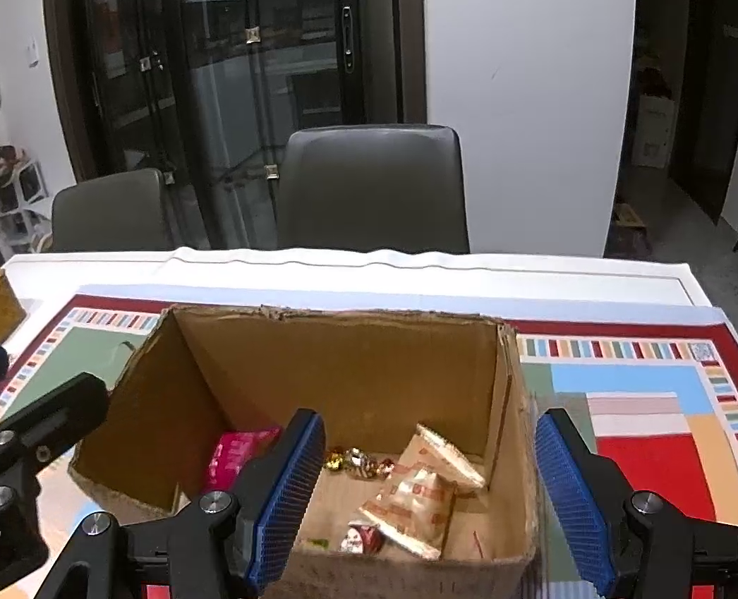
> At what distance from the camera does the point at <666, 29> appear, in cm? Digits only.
223.2
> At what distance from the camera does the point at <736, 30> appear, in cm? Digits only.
147.5
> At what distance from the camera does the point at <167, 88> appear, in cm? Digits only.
143.8
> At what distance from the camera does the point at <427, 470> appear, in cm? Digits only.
27.5
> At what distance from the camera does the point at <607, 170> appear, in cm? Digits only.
113.6
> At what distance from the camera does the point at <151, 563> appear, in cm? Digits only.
6.7
